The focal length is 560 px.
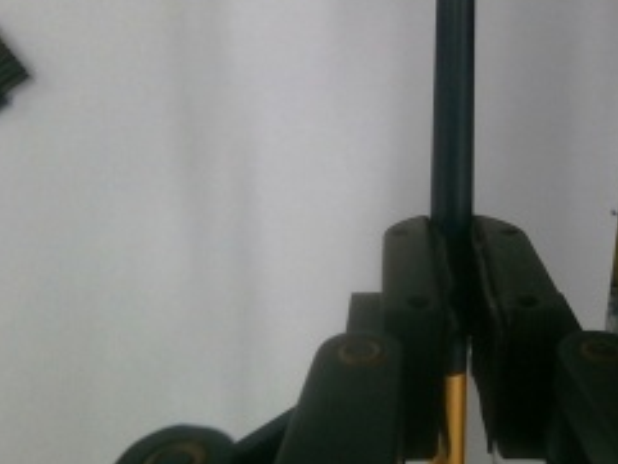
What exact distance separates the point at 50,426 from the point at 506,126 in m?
0.177

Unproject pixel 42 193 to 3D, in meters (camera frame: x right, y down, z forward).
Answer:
(-0.081, -0.012, 0.187)

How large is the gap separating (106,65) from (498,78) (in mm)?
129

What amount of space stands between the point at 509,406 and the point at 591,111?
15.1 centimetres

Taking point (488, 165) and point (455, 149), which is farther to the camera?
point (488, 165)

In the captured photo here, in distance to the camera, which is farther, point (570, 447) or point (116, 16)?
point (116, 16)

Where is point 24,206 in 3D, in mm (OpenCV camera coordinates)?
(-86, -8, 186)

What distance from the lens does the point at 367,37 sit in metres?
0.187

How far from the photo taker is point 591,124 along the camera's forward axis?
0.187m

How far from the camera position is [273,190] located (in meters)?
0.187

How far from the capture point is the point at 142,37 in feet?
0.613

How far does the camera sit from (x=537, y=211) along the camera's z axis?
18.7 cm

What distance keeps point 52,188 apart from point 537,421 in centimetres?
16.3

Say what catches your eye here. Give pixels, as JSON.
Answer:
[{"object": "dark-handled brush", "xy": [452, 85]}]

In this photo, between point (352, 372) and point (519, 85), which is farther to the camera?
point (519, 85)

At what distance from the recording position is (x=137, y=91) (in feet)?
0.613

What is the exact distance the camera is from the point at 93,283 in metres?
0.187

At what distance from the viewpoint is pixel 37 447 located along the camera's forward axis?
186 mm
